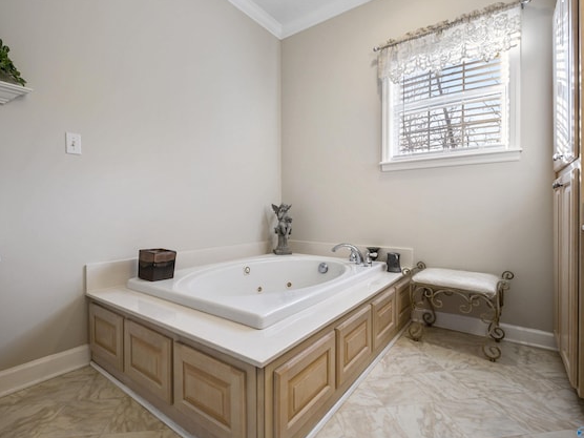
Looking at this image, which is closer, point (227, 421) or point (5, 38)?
point (227, 421)

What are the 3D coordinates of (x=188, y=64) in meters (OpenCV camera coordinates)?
(-0.79, -1.18, 2.25)

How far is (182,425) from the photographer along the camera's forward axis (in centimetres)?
123

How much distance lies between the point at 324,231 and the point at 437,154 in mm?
1154

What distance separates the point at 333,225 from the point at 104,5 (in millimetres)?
2291

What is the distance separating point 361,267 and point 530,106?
59.9 inches

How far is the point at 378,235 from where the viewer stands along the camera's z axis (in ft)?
8.41

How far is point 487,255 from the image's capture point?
84.0 inches

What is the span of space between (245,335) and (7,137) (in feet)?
5.03

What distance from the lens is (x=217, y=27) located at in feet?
8.06

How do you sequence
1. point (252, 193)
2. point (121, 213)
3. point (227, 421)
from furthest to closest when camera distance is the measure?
1. point (252, 193)
2. point (121, 213)
3. point (227, 421)

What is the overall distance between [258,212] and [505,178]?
1966 mm

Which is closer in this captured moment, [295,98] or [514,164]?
[514,164]

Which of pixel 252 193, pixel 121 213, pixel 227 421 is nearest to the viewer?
pixel 227 421

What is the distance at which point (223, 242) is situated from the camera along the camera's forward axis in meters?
2.53

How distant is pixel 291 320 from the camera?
128 cm

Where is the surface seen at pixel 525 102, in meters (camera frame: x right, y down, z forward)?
(1.54, -0.77, 2.01)

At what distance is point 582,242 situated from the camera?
50.6 inches

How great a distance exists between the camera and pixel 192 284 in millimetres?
1771

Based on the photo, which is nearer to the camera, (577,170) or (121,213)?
(577,170)

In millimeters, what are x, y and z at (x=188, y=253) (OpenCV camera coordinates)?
(-789, 264, 2242)

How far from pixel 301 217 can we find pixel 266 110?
1.13 metres

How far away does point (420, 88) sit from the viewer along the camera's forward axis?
7.94 feet
